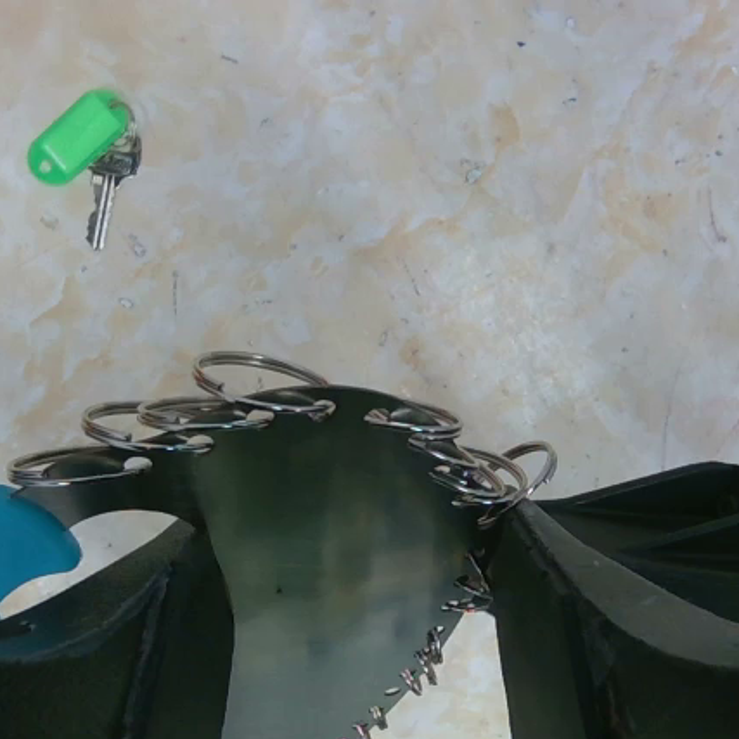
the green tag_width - 2.2 cm
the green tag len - 4.7 cm
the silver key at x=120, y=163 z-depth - 29.2 cm
